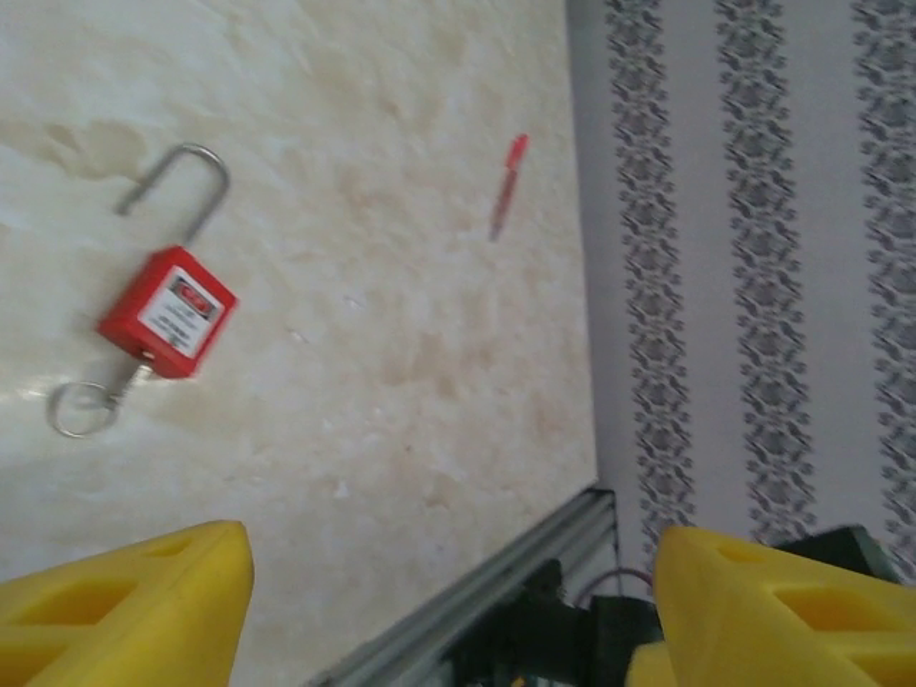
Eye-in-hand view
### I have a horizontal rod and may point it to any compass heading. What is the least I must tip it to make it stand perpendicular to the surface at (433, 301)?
90 deg.

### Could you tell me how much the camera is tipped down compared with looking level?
32 deg.

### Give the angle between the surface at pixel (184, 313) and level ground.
1 deg.

